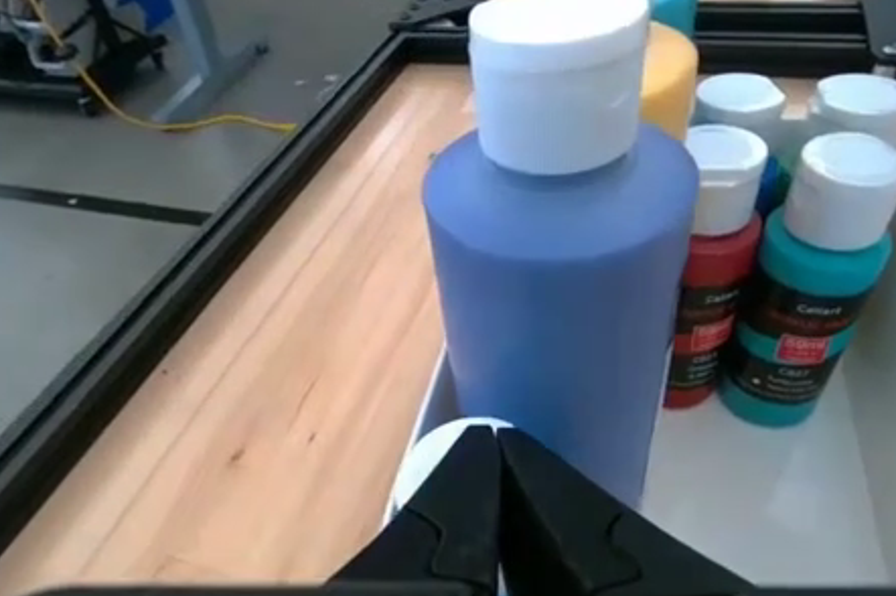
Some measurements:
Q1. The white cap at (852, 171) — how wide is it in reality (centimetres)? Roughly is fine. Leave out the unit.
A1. 3

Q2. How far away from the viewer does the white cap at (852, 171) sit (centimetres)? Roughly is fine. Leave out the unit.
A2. 17

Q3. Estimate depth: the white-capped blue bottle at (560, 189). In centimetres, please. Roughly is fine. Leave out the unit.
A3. 11

